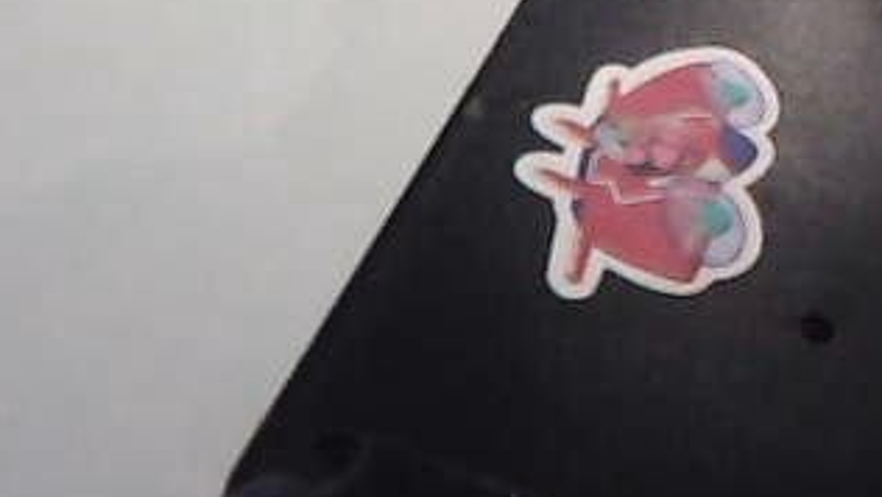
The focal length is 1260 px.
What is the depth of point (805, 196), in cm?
17.2
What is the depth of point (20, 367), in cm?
15.9
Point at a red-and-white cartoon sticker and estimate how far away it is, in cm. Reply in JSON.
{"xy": [665, 141], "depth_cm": 17.3}
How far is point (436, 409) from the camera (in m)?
0.137
